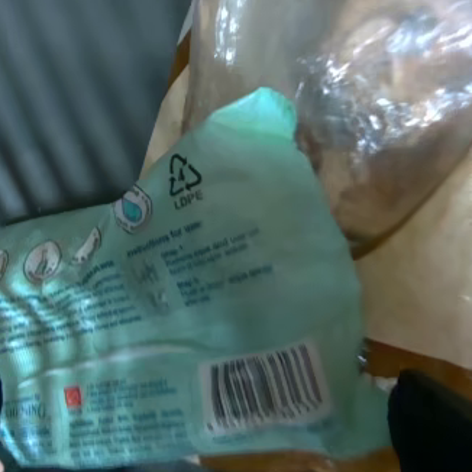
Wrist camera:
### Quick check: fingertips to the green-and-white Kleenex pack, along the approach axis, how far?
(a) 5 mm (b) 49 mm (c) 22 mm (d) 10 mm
c

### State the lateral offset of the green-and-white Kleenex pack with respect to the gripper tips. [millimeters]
Left 8 mm

